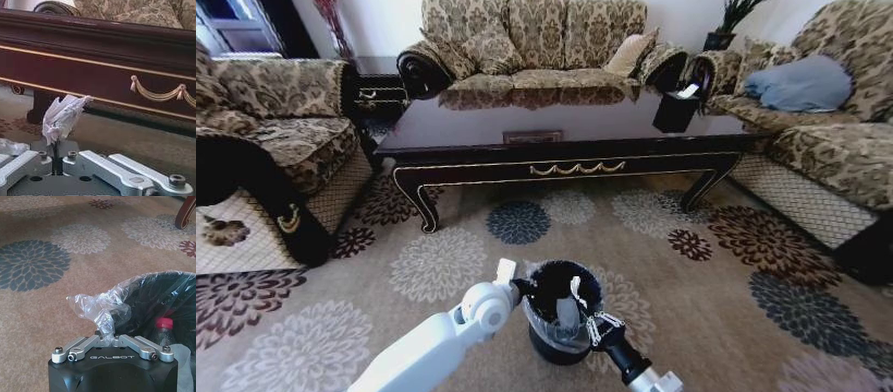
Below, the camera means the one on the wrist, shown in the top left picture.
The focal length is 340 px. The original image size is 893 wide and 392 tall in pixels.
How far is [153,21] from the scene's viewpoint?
2.34 meters

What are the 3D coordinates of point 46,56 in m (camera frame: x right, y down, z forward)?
(-0.138, -0.111, 0.896)

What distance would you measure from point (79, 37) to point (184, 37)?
24.8 centimetres

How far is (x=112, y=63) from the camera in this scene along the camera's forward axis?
858 mm

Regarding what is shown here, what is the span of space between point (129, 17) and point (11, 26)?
1.61m

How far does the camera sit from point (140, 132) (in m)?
1.89

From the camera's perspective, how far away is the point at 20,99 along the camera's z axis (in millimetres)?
2155

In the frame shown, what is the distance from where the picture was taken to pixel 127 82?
2.816 ft

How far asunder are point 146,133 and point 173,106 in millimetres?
1081

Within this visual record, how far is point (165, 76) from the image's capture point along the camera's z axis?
0.83m

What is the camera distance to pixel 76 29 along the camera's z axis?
2.759ft

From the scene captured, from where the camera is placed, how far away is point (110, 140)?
64.94 inches

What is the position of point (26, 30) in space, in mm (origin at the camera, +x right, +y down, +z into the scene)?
(-192, -184, 888)

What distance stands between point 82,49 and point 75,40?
28 mm

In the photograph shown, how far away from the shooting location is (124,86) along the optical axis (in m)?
0.86

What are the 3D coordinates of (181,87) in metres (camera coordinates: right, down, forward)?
(0.191, -0.026, 0.830)
